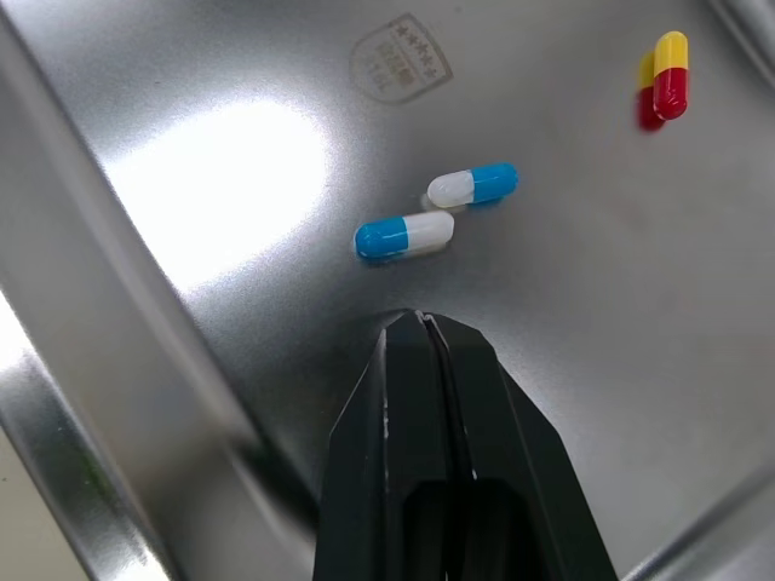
Question: Okay, and how long is the blue-white capsule located at column 488, row 182 in cm? Digits only.
Answer: 2.1

Question: Could you tell me how long the red-yellow capsule located at column 671, row 53 is in the real world in cm? Digits only.
Answer: 2.3

